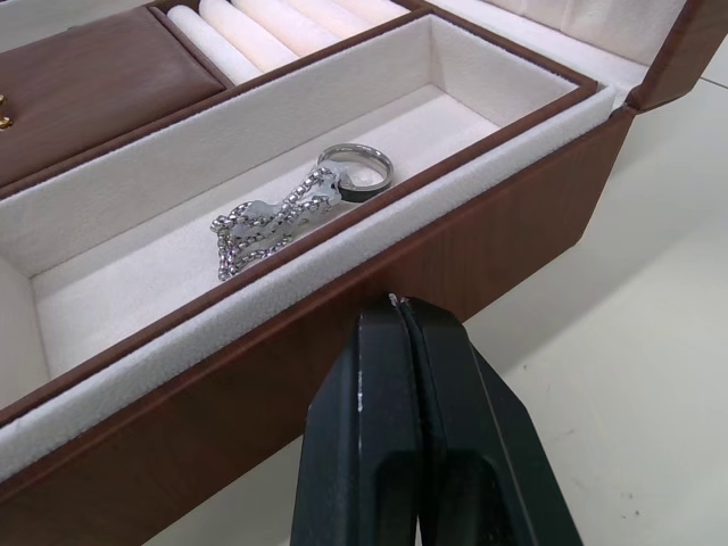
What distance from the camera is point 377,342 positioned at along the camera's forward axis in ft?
0.227

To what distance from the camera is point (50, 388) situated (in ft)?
0.252

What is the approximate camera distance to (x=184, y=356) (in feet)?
0.270

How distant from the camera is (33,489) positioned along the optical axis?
0.242ft

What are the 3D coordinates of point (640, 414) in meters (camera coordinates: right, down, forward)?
(0.070, 0.036, 0.110)

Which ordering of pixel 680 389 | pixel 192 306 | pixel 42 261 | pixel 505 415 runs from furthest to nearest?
pixel 42 261 > pixel 680 389 > pixel 192 306 > pixel 505 415

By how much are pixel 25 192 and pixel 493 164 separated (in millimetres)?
134

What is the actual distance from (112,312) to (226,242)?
4.0 cm

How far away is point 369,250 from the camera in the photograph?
0.095 metres

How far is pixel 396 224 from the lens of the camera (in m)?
0.094

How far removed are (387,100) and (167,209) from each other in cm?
9.2

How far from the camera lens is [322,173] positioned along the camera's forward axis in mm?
145

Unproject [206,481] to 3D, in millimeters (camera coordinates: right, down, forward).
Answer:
(-35, 47, 98)

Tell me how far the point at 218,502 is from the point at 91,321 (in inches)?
2.72

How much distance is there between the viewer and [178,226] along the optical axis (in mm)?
149

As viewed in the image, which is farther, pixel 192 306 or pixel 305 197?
pixel 305 197

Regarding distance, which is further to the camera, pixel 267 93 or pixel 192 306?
pixel 267 93

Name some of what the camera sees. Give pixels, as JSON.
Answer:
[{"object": "short chain", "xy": [295, 211]}]
